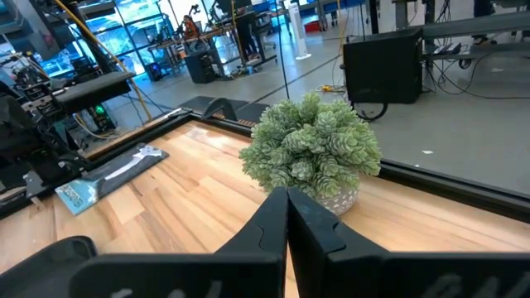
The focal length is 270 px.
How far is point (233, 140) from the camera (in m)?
0.598
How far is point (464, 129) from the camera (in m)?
1.762
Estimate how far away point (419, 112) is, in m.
2.118
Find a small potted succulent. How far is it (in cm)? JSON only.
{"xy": [311, 150], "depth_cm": 26.2}
